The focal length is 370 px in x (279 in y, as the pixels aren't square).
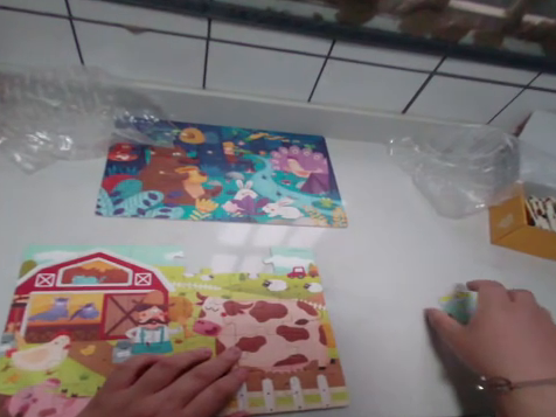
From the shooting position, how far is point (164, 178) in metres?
0.48

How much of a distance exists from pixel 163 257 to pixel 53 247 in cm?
10.9

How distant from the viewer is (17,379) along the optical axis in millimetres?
267

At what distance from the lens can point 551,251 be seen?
517 millimetres

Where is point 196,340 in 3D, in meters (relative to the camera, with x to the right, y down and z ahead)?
(-0.078, 0.167, 0.328)

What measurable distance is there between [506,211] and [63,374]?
0.58m

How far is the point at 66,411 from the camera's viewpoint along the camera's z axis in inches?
10.12

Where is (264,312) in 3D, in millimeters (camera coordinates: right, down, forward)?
(-15, 144, 369)

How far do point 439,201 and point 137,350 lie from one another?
486 millimetres

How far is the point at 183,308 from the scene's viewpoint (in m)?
0.35

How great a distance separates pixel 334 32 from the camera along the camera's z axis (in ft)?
1.66

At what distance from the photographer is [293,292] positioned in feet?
1.29

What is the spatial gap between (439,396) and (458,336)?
0.09 m

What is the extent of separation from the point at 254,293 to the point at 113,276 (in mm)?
147

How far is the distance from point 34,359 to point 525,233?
58.7 centimetres

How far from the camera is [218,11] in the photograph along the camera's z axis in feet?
1.56

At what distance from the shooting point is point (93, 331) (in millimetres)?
314

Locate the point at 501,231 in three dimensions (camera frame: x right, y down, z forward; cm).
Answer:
(29.9, 4.6, 51.9)
